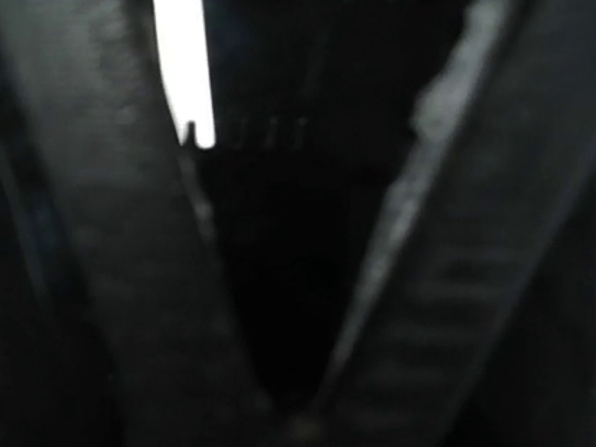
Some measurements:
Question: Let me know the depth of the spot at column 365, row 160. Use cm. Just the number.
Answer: 6.8

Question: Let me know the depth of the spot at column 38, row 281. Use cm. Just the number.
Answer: 6.4

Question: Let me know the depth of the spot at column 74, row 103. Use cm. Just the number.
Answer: 5.3

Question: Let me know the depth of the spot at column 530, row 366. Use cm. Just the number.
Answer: 6.6

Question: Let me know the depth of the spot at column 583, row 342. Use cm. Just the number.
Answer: 6.6

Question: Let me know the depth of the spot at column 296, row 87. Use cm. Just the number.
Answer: 6.7

